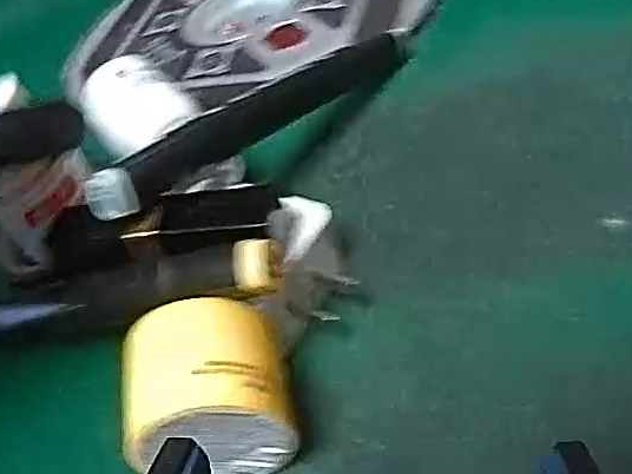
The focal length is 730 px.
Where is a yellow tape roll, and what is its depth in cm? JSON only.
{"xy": [205, 376], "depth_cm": 15.7}
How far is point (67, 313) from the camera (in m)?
0.200
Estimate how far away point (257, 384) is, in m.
0.161
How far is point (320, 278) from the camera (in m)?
0.205
